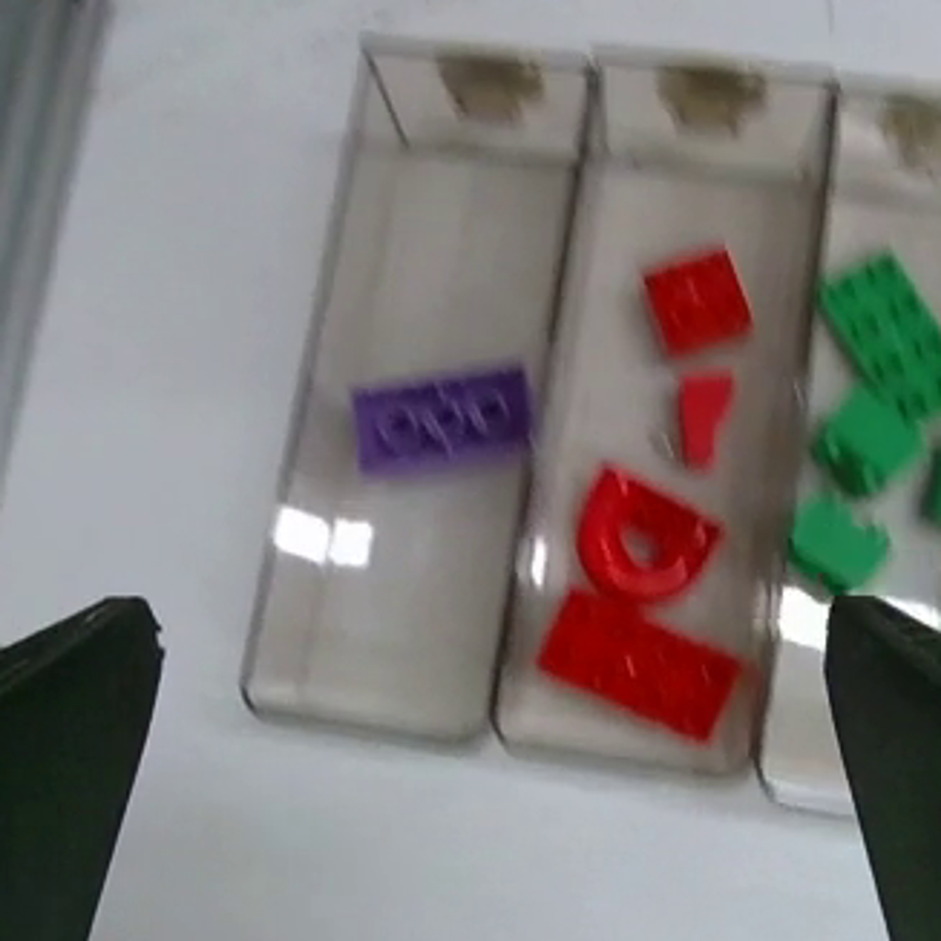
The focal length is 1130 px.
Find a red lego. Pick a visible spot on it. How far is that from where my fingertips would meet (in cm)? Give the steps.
Where the fingertips would meet: at (482, 619), depth ≈ 14.9 cm
Red lego: at (674, 680), depth ≈ 37.1 cm
Forward = object depth - fingertip depth = 37.1 - 14.9 = 22.2 cm
Right of the fingertips ≈ 5.5 cm
Down from the fingertips ≈ 4.4 cm
Straight-line distance = √(forward² + right² + down²) = √(22.2² + 5.5² + 4.4²) = 23.3 cm
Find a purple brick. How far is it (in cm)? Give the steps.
Location: (450, 421)
Opposite edges: (357, 434), (530, 408)
Size in the image = √((530 - 357)² + (434 - 408)²) = 175 px
Real size ≈ 6.2 cm
Depth = focal length × real size / size in the image = 1130 × 6.2 / 175 = 40.0 cm
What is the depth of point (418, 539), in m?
0.409
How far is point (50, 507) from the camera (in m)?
0.425
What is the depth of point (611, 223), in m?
0.427
